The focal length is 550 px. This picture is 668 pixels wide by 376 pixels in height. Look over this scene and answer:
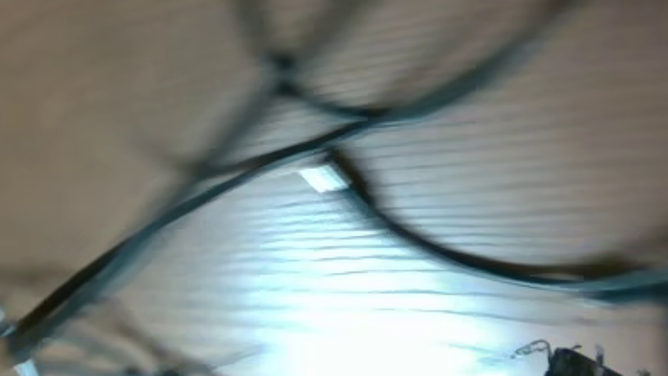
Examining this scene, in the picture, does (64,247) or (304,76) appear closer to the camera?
(304,76)

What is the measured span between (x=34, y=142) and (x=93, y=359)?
0.12 metres

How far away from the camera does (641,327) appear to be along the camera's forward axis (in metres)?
0.22

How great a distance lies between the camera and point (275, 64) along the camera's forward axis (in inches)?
8.29

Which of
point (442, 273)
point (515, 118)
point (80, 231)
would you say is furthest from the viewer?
point (80, 231)

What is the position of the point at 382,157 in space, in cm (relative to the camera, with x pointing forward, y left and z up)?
(21.5, -1.7, 1.2)

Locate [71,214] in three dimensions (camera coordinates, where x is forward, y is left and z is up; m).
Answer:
(0.244, 0.124, -0.013)

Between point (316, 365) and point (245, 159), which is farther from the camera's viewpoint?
point (316, 365)

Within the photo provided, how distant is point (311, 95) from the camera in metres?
0.21

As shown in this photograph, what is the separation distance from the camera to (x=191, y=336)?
253 millimetres

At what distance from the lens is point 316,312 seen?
0.24 metres

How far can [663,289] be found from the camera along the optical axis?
8.46 inches

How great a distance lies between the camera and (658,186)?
0.672 feet

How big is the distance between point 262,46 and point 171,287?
0.386ft

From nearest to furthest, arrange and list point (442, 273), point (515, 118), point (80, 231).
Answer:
point (515, 118)
point (442, 273)
point (80, 231)

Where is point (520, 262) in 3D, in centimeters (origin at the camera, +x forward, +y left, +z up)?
(21.9, -7.0, -2.8)

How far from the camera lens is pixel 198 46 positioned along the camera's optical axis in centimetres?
21.2

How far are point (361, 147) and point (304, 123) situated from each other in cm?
2.4

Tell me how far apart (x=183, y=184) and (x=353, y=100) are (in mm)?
81

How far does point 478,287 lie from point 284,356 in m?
0.09

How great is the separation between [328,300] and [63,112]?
14.3cm

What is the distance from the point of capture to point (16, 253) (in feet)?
0.84

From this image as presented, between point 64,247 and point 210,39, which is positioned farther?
point 64,247
